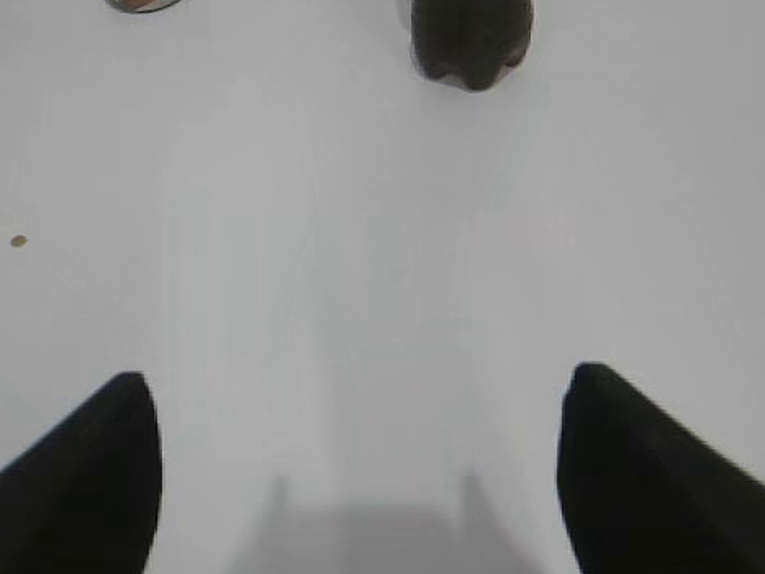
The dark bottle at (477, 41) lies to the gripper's right.
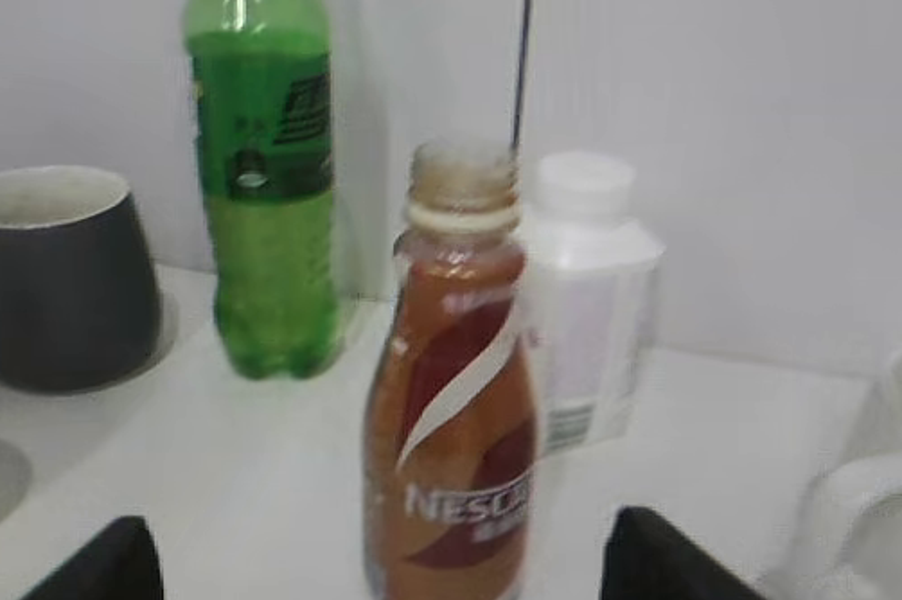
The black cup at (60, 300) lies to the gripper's left.
